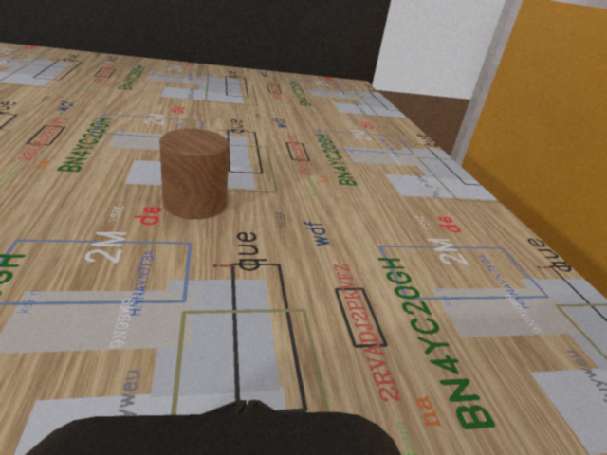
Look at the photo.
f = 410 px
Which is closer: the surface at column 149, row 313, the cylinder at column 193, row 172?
The surface at column 149, row 313
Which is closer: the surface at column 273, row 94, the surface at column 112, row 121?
The surface at column 112, row 121
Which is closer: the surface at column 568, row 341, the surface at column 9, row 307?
The surface at column 9, row 307
